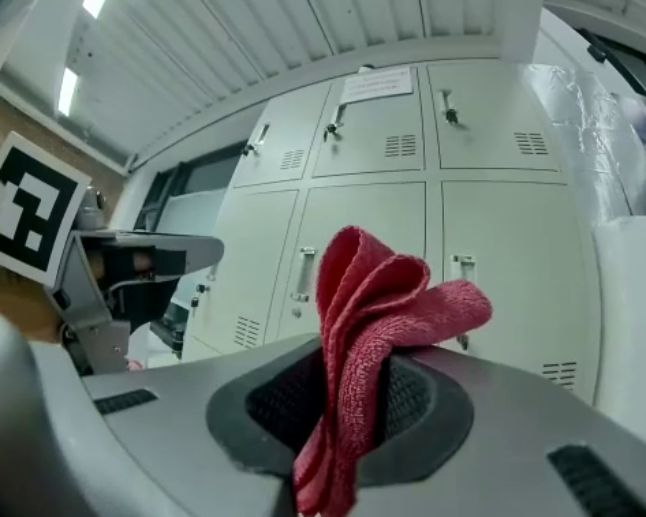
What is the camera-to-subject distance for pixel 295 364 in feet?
0.256

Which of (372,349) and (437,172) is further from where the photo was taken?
(437,172)

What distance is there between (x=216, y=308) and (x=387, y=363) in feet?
1.670

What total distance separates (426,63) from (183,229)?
2.703 metres

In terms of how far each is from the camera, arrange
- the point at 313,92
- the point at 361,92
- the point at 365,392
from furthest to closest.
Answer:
1. the point at 313,92
2. the point at 361,92
3. the point at 365,392

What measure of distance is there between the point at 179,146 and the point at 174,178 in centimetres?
51.4

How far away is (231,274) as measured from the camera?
1.633 feet

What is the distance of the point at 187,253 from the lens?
0.158m

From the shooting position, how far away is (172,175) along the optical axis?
2783mm

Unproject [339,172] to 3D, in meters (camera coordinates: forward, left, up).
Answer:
(0.443, -0.035, 0.196)

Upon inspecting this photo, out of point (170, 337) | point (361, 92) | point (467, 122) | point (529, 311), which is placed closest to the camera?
point (529, 311)

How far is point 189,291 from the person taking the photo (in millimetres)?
1856

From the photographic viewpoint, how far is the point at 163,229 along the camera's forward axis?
2507 mm

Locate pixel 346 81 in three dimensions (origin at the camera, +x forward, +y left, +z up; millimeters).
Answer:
(543, -66, 597)

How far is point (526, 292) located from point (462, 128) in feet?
1.188

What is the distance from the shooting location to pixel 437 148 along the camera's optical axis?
35.5 cm

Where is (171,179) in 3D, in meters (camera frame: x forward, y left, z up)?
(2.747, 2.419, 1.162)

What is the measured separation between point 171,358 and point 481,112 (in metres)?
2.383

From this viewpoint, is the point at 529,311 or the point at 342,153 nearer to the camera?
the point at 529,311

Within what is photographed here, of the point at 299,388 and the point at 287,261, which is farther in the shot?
the point at 287,261

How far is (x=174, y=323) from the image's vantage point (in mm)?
1880

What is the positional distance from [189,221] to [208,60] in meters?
1.758

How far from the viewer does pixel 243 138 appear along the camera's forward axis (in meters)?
2.148
